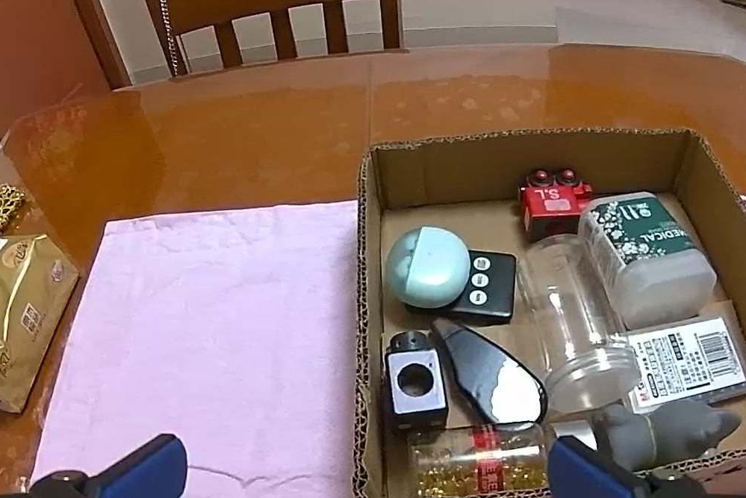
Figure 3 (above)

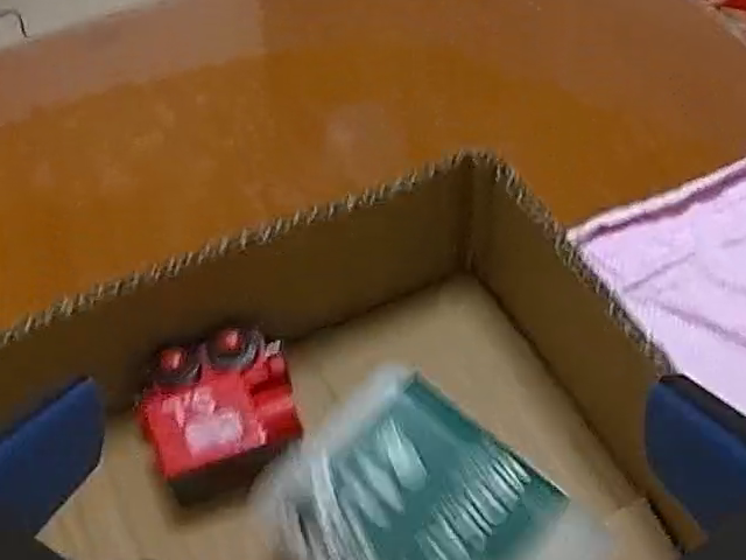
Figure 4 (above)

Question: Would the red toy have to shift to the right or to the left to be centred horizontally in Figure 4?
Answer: Right

